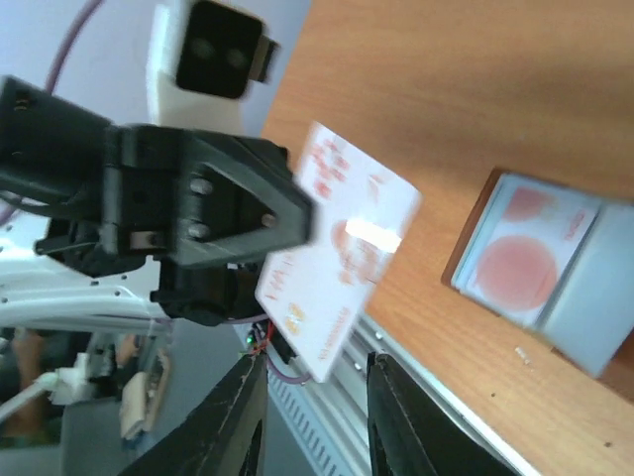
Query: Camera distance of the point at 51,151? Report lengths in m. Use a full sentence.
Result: In camera coordinates, the point at 51,151 has a depth of 0.214 m.
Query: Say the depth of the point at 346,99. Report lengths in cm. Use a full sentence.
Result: The z-distance from the camera to the point at 346,99 is 49.7 cm.
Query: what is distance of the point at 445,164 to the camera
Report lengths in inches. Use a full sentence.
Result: From the lens, the point at 445,164 is about 14.0 in away.
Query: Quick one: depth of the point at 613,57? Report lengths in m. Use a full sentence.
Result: The point at 613,57 has a depth from the camera of 0.262 m.
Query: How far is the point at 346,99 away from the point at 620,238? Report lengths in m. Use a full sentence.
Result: The distance from the point at 346,99 to the point at 620,238 is 0.353 m.
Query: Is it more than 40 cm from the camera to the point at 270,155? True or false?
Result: False
